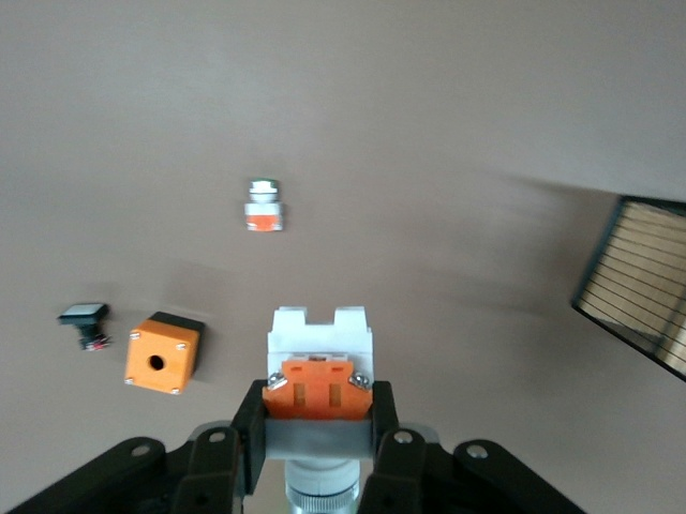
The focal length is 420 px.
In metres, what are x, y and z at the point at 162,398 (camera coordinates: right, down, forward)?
(-0.268, 0.200, 0.601)

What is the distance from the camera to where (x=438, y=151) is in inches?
20.17

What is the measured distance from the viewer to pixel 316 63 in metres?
0.489

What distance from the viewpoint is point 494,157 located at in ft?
1.684

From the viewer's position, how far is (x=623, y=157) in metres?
0.511

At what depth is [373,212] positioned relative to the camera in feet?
1.743

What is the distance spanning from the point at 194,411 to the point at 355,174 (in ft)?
1.355

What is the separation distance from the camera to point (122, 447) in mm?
110

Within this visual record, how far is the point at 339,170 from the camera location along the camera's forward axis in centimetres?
51.9

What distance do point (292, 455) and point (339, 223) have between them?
412 mm

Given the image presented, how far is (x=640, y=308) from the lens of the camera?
457mm

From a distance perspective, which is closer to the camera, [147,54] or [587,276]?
[147,54]

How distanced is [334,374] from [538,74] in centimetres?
49.4

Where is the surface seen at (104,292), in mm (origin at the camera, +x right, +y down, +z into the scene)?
(-329, 43, 562)

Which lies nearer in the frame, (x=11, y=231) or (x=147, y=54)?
(x=147, y=54)

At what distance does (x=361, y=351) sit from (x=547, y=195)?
46.6cm

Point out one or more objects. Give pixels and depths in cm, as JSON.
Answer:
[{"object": "red button", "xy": [317, 371], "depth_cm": 13.9}, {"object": "pale cap", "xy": [86, 316], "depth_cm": 54.1}, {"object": "orange box", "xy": [160, 354], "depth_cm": 51.5}]
